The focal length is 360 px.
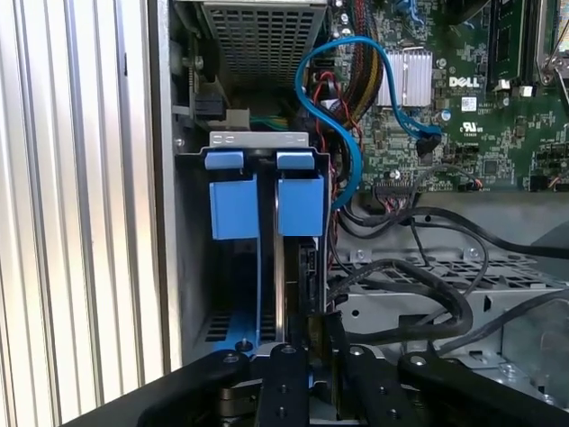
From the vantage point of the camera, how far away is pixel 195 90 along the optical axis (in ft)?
0.574

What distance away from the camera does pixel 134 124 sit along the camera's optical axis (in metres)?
0.304

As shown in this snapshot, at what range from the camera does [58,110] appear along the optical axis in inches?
11.69

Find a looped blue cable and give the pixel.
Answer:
(355, 40)

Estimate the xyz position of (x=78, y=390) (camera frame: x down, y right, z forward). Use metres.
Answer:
(0.160, -0.186, 0.316)

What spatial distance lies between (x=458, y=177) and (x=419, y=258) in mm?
79

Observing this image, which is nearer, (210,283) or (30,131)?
(210,283)

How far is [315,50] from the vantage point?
18.7cm

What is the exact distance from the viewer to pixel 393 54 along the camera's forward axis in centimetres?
28.9

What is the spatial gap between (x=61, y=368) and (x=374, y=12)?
0.408m

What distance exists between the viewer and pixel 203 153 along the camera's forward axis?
0.161m

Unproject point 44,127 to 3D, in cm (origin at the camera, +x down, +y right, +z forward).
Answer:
(-7.2, -20.1, 29.7)

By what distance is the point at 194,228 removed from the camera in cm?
19.2

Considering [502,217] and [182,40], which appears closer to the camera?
[182,40]

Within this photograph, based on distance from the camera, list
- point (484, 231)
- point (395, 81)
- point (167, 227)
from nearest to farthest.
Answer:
1. point (167, 227)
2. point (395, 81)
3. point (484, 231)

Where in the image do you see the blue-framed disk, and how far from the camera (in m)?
[299,204], 0.163 m

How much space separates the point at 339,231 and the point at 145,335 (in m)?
0.198

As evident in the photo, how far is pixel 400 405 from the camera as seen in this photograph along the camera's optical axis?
0.254 ft

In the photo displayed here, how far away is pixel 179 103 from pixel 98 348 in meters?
0.259
